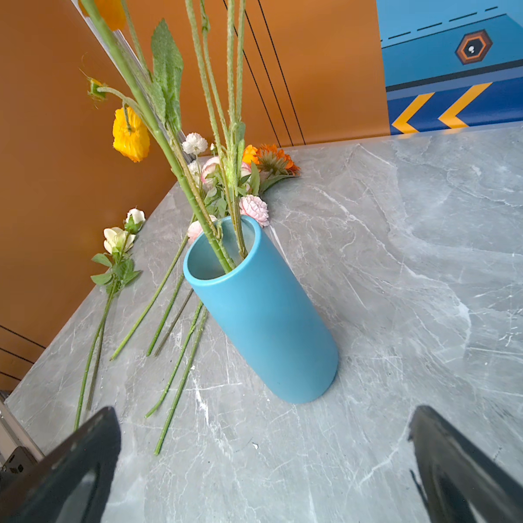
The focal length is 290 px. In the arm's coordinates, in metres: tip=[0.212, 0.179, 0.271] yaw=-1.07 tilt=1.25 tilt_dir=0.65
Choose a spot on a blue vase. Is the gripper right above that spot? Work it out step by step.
Blue vase: at (256, 300)
Spot straight below the gripper: (378, 501)
Gap right in the image ≈ -0.040 m
Gap up in the image ≈ 0.103 m
Image right, in the arm's axes = (cos(yaw), sin(yaw)) = (cos(-1.07), sin(-1.07)) = (0.480, -0.877)
Image up, in the arm's axes = (-sin(yaw), cos(yaw)) = (0.877, 0.480)
Move = gap right × image right + gap up × image up = -0.040 × (0.480, -0.877) + 0.103 × (0.877, 0.480) = (0.071, 0.085) m
Goal = tip + move = (0.212, 0.179) + (0.071, 0.085) = (0.283, 0.264) m
Distance to move = √(0.071² + 0.085²) = 0.111 m
Lined up (within 0.02 m)? 0.111 ≥ 0.02, so no
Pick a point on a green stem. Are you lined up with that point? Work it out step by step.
Green stem: at (160, 442)
Spot straight below the gripper: (378, 501)
Gap right in the image ≈ -0.265 m
Gap up in the image ≈ 0.068 m
Image right, in the arm's axes = (cos(yaw), sin(yaw)) = (cos(-1.07), sin(-1.07)) = (0.480, -0.877)
Image up, in the arm's axes = (-sin(yaw), cos(yaw)) = (0.877, 0.480)
Move = gap right × image right + gap up × image up = -0.265 × (0.480, -0.877) + 0.068 × (0.877, 0.480) = (-0.068, 0.265) m
Goal = tip + move = (0.212, 0.179) + (-0.068, 0.265) = (0.144, 0.444) m
Distance to move = √((-0.068)² + 0.265²) = 0.274 m
Lined up (within 0.02 m)? 0.274 ≥ 0.02, so no
